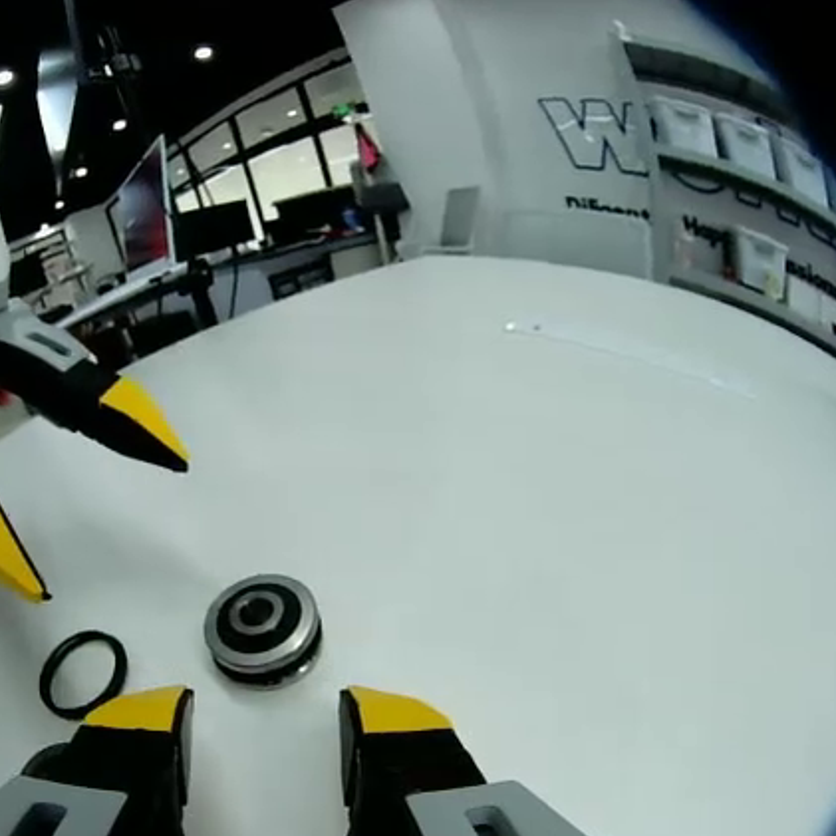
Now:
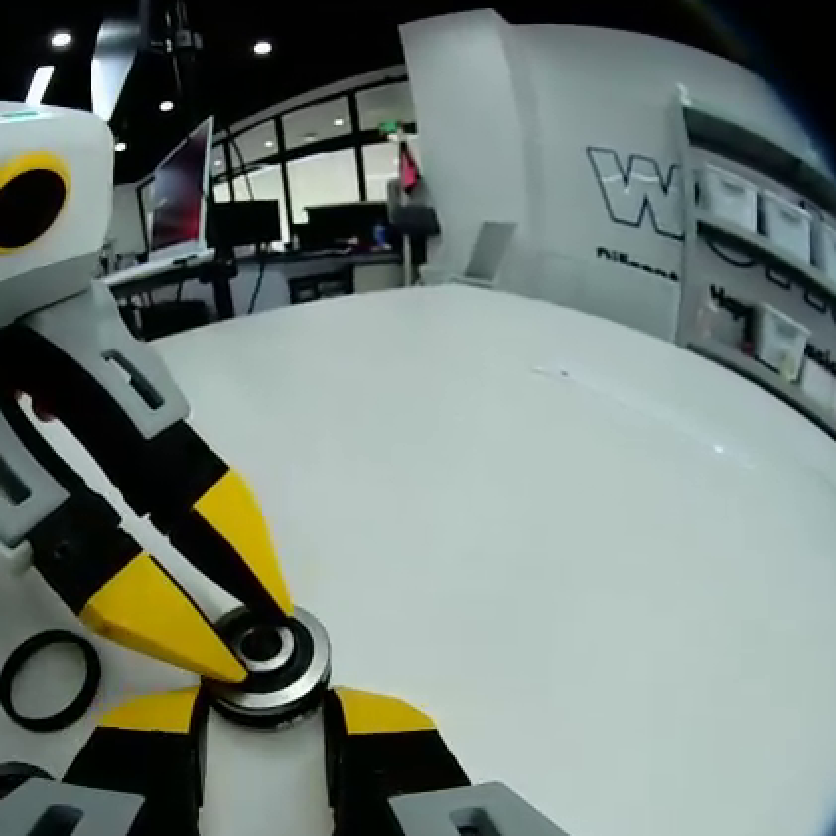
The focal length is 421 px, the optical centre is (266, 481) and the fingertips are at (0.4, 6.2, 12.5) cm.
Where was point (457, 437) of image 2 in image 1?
[434, 406]
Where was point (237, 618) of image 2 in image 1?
[232, 595]
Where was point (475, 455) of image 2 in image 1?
[452, 420]
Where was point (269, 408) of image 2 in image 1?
[253, 405]
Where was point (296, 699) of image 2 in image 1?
[290, 653]
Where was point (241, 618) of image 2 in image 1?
[235, 594]
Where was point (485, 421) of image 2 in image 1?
[461, 387]
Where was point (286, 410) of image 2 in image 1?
[270, 404]
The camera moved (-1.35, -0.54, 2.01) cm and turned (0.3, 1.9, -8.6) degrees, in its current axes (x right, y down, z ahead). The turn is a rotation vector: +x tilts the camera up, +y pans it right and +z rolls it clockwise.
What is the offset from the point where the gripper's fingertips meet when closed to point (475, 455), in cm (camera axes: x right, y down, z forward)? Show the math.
Same point in image 1: (452, 420)
Lens distortion: too large to triangulate
Depth ≈ 24.2 cm
Right of the camera ≈ 13.1 cm
Down from the camera ≈ -1.7 cm
From the fingertips = (right, down, depth) - fingertips = (13.1, -1.7, 24.2) - (0.4, 6.2, 12.5) = (12.7, -7.9, 11.7) cm
Between the fingers? no
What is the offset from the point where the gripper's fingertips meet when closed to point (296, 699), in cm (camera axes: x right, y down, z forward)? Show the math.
Same point in image 1: (290, 653)
Lens distortion: too large to triangulate
Depth ≈ 11.1 cm
Right of the camera ≈ 0.9 cm
Down from the camera ≈ 6.3 cm
From the fingertips = (right, down, depth) - fingertips = (0.9, 6.3, 11.1) - (0.4, 6.2, 12.5) = (0.5, 0.1, -1.4) cm
Between the fingers? yes
